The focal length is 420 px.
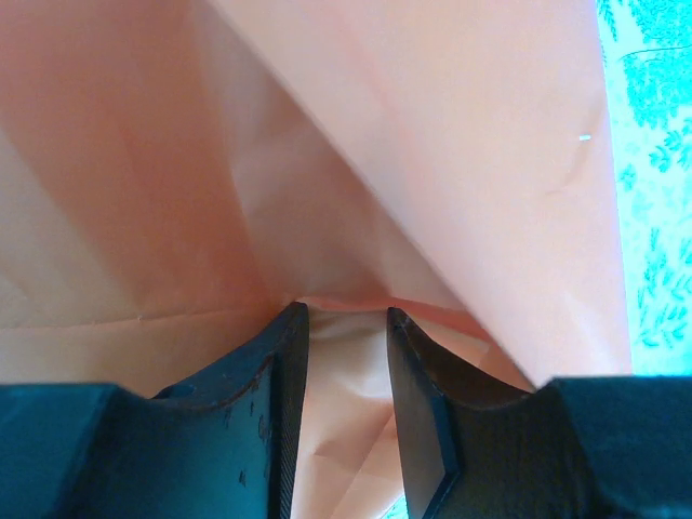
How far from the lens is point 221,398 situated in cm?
7.1

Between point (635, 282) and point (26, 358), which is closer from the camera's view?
point (26, 358)

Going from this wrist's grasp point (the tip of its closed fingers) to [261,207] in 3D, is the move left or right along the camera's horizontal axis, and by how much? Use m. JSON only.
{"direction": "left", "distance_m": 0.029}

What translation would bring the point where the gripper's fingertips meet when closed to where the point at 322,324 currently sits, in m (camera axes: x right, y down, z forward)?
(-0.008, 0.005, 0.007)

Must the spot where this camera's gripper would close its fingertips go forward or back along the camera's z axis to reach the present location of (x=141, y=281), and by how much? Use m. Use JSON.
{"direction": "back", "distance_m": 0.021}

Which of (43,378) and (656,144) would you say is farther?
(656,144)

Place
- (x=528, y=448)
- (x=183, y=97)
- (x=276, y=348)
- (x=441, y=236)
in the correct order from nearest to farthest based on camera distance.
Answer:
(x=528, y=448), (x=276, y=348), (x=183, y=97), (x=441, y=236)

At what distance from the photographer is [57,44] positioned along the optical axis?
11.0cm

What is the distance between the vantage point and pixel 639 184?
0.273 meters

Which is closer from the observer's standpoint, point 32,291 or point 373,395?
point 32,291

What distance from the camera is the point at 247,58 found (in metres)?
0.133

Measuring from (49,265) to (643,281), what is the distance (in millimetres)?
334

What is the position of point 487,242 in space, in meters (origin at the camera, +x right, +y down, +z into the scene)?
(0.071, -0.009, 0.206)

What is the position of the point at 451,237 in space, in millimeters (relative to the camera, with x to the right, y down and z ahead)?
(49, -10, 191)

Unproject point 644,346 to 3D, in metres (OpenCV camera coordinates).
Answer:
(0.213, 0.061, 0.295)

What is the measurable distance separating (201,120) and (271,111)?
2.3 centimetres

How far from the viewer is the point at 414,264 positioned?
173 millimetres

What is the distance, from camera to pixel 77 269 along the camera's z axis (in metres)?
0.119

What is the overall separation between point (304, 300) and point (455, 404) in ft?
0.314

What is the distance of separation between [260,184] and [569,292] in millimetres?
195

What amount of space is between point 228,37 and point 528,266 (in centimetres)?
17.9

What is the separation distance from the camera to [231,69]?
0.433 ft

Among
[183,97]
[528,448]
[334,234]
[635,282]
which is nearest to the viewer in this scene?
[528,448]

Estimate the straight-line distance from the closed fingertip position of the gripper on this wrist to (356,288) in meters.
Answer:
0.016

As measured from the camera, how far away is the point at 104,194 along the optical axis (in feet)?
0.398

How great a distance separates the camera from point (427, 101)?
0.584ft

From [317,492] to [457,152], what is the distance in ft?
0.506
